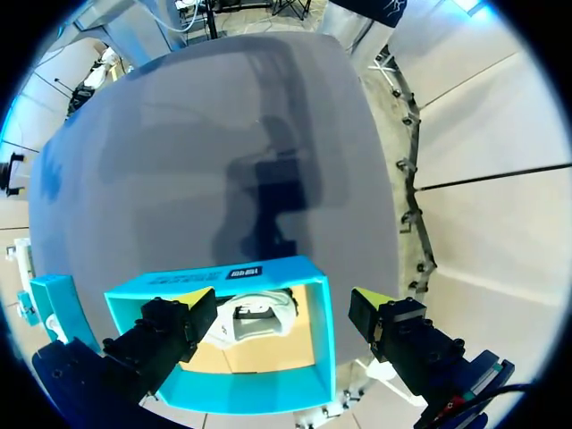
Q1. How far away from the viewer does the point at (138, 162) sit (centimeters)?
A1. 33.0 centimeters

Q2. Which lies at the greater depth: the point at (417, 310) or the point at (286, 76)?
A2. the point at (286, 76)

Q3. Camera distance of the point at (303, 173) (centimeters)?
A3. 36.8 centimeters

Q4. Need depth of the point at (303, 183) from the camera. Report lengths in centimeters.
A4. 36.8 centimeters

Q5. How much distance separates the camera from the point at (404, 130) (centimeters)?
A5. 124.6 centimeters

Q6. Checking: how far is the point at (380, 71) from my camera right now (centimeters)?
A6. 124.3 centimeters

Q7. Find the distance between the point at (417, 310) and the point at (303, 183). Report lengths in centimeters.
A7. 32.7 centimeters

